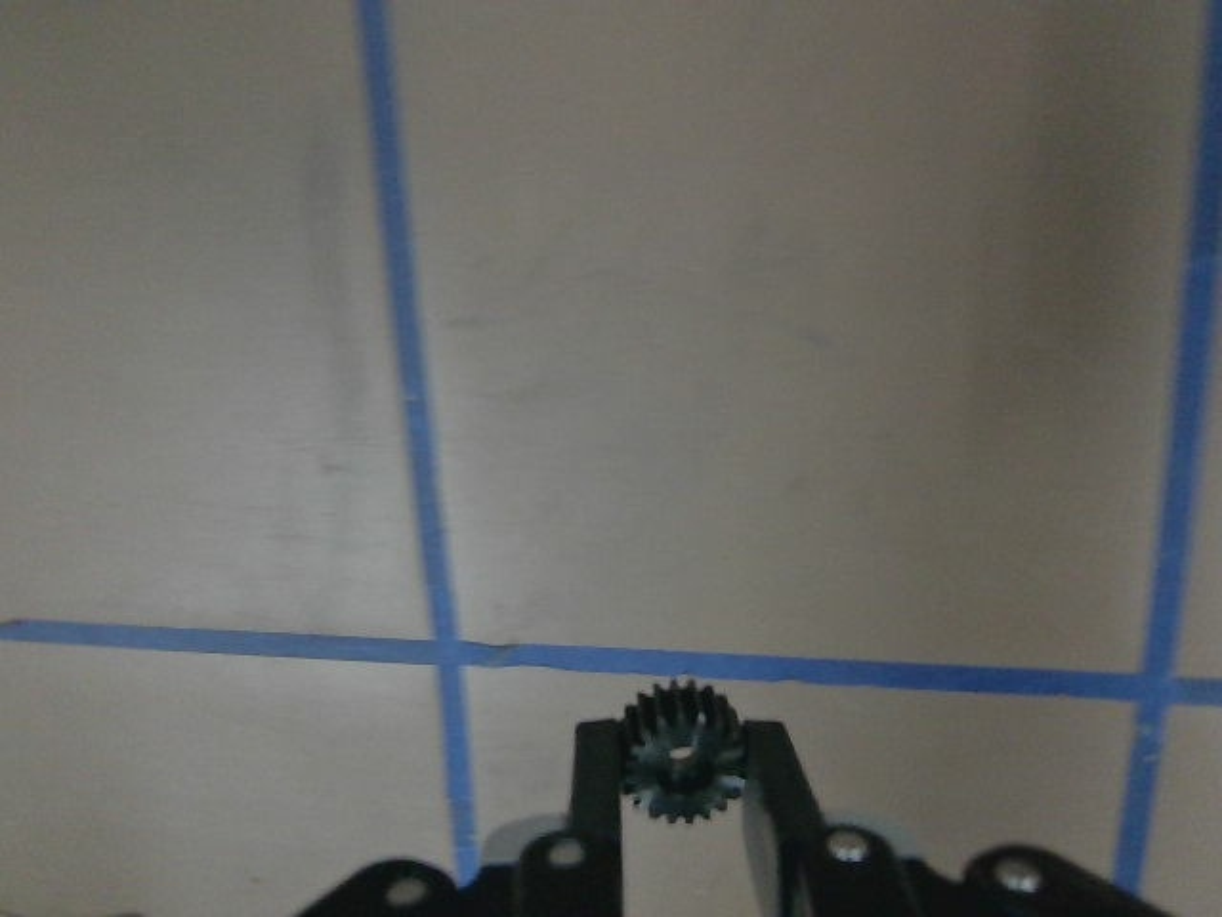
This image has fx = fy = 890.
Could you tell me the width of the small black bearing gear? Probably around 19 millimeters.
Please report the distance between the lens and the small black bearing gear. That's 144 millimeters.
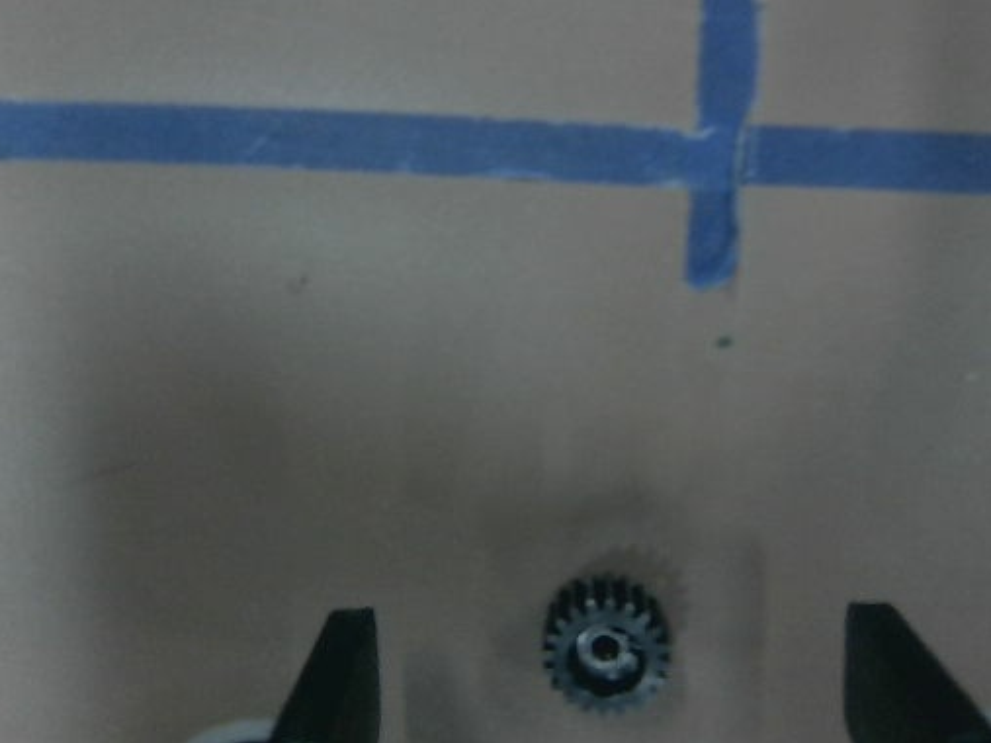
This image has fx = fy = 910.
Please report the distance between the lens and the small black bearing gear. That's 159 millimeters.
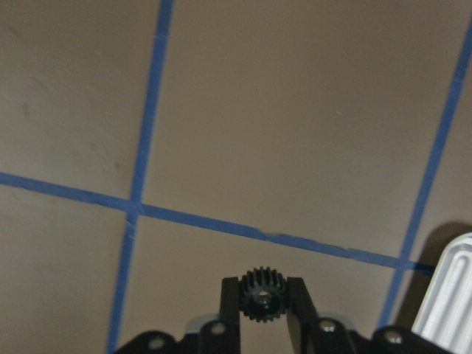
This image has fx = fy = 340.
Please report the distance between the lens and the small black bearing gear. That's 143 millimeters.
